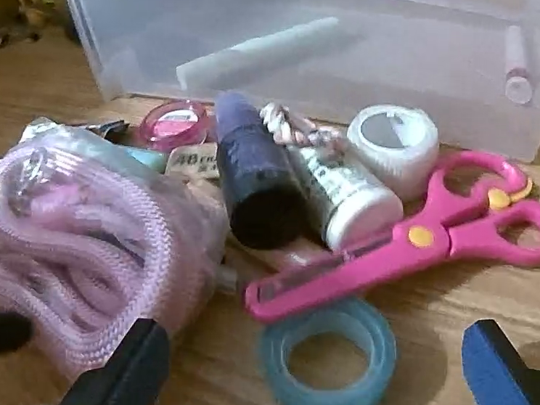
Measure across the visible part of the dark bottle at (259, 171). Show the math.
True size ≈ 2.4 cm
Endpoints: (220, 182), (289, 164)
Apparent size = √((289 - 220)² + (182 - 164)²) = 71 px
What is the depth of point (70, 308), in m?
0.13
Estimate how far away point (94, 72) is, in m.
0.24
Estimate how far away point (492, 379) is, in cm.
9.3
